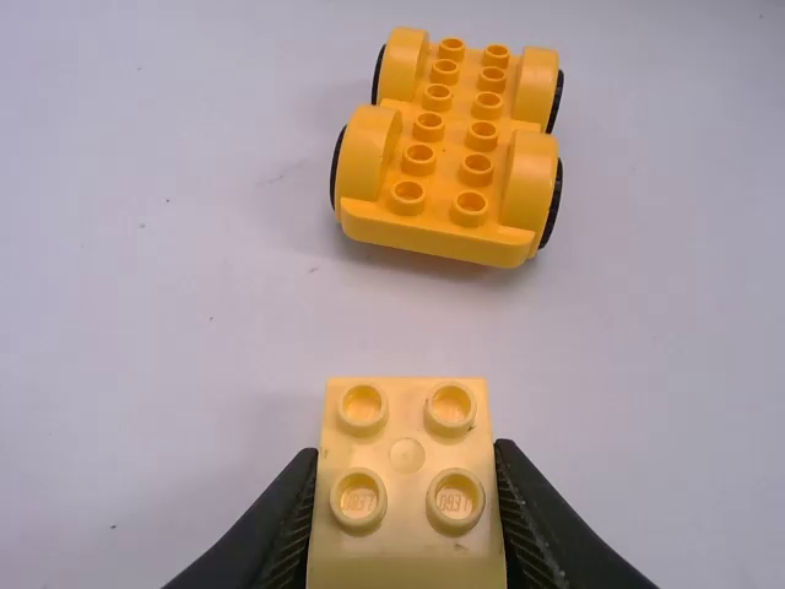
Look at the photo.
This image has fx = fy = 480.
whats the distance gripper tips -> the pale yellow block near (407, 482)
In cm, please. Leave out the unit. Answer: 1.1
